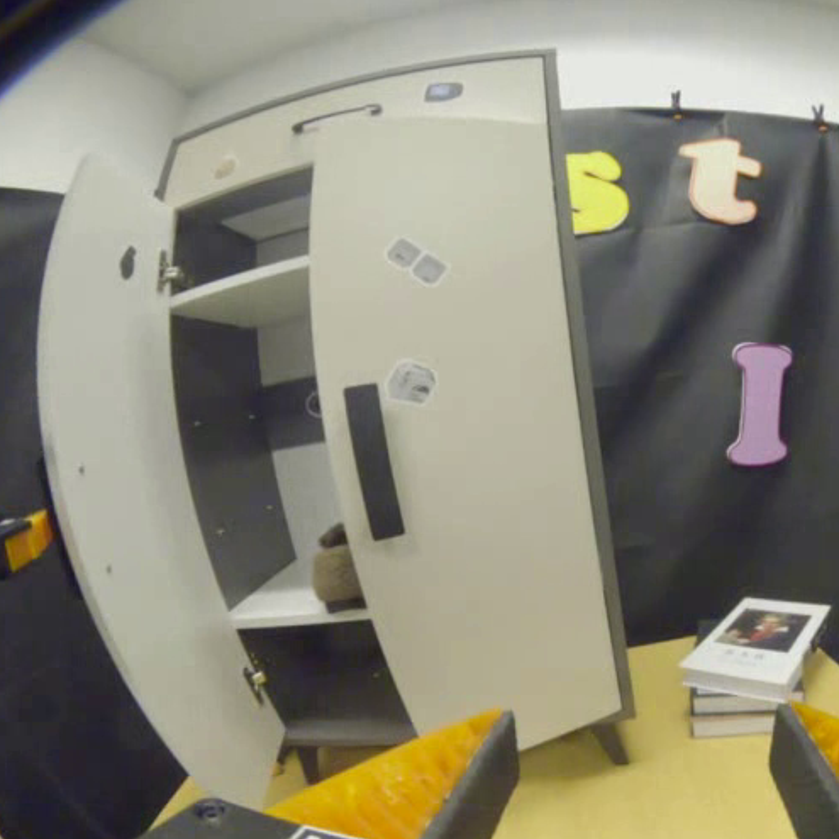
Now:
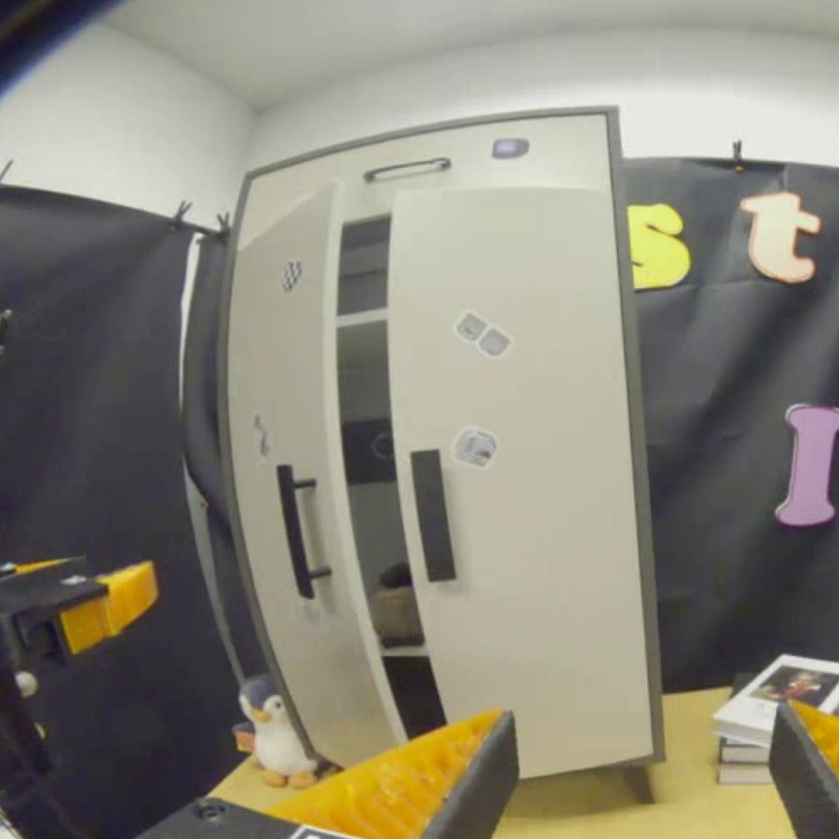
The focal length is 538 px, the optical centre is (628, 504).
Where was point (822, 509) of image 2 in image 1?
[774, 448]
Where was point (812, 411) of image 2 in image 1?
[759, 349]
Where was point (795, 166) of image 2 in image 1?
[735, 115]
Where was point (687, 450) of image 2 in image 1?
[633, 391]
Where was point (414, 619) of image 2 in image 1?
[352, 579]
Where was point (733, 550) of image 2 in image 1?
[686, 492]
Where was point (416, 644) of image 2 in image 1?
[357, 607]
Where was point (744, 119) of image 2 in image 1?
[683, 73]
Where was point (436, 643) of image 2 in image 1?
[378, 604]
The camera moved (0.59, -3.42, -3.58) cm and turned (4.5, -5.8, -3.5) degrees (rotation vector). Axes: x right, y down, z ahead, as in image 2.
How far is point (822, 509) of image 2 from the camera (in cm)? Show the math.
In image 1: (774, 448)
Lens distortion: too large to triangulate
Depth by eye ≈ 117.9 cm
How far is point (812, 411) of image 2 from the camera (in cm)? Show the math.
In image 1: (759, 349)
Lens distortion: too large to triangulate
Depth by eye ≈ 114.7 cm
